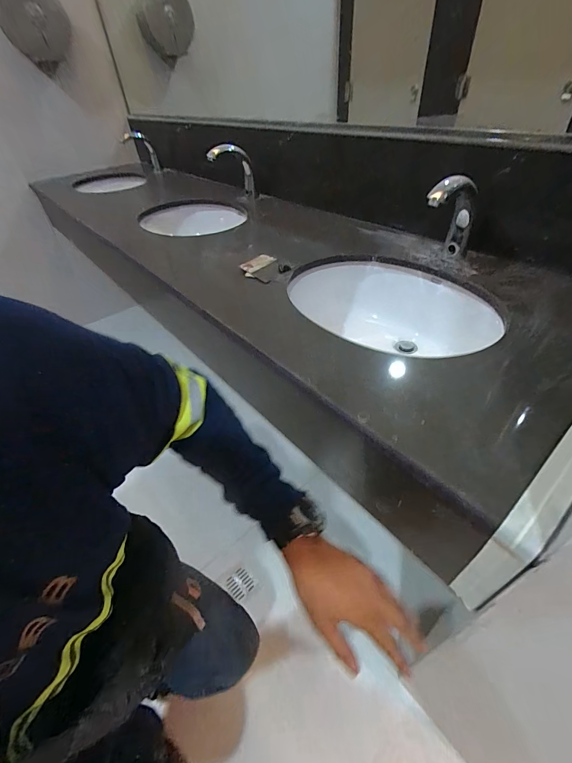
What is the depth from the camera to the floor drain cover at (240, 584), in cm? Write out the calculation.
Opposite edges: (251, 574), (230, 594)
True size parallel to the image plane ≈ 9.1 cm
Apparent size = sqrt((251 - 230)^2 + (594 - 574)^2) = 29 px
Focal length ≈ 340 px
Distance from the camera = focal length * true size / apparent size = 340 * 9.1 / 29 = 106.7 cm
